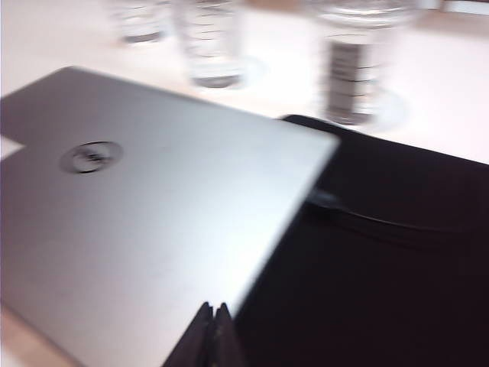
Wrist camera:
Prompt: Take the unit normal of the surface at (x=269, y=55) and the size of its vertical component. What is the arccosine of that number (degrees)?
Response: 0

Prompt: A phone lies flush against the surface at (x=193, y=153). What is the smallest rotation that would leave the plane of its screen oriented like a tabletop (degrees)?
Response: 1

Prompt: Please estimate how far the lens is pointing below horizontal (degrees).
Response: 42

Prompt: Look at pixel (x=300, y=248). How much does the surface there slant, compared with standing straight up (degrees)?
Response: 89

